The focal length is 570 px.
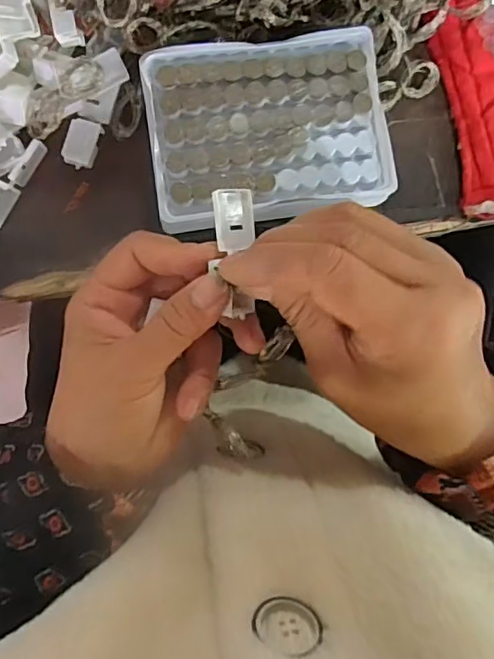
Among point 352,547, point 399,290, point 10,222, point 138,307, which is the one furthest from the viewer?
point 10,222

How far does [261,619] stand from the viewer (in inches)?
8.98

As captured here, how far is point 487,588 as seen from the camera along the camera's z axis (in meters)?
0.23

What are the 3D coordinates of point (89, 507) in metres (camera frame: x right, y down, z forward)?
(-0.070, 0.076, 0.259)

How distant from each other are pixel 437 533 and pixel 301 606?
0.06 metres

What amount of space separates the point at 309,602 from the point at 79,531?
4.01 inches

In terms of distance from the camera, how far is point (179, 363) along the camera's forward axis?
27.5 centimetres

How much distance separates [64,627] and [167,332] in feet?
0.38

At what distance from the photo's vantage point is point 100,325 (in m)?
0.26

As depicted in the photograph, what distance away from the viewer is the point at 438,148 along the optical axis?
1.137ft

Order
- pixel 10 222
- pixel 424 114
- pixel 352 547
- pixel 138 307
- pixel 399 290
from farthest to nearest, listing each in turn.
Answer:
pixel 424 114 → pixel 10 222 → pixel 138 307 → pixel 352 547 → pixel 399 290

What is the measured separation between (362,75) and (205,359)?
0.18 metres

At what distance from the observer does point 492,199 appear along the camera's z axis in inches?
13.66

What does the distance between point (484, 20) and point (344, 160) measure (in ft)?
0.44

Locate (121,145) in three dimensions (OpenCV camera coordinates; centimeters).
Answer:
(-7.4, -11.0, 31.8)

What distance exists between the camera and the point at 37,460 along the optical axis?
261mm

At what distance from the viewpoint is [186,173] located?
29.6 centimetres

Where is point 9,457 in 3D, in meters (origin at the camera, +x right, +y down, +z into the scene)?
(-0.110, 0.057, 0.263)

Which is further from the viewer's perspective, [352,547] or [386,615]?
[352,547]

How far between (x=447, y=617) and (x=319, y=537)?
5.5cm

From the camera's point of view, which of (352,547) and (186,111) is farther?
(186,111)

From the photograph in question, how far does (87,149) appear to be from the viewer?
0.31 metres

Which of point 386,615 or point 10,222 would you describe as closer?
point 386,615
